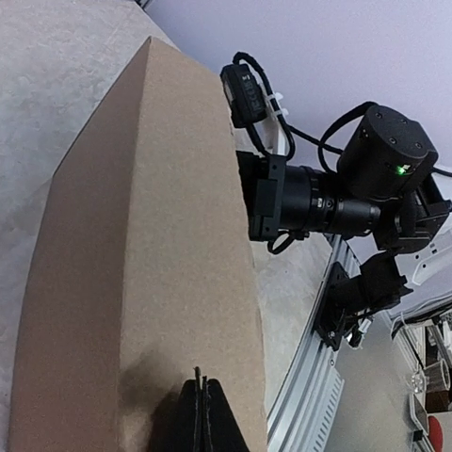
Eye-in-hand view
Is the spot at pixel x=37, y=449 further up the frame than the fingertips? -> No.
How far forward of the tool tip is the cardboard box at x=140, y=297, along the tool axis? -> Estimated 22 millimetres.
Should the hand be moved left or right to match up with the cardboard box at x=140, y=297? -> Should be left.
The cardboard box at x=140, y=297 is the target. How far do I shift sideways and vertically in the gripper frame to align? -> The gripper should go 19 millimetres left and 21 millimetres up.
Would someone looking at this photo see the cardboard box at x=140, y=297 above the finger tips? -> Yes.
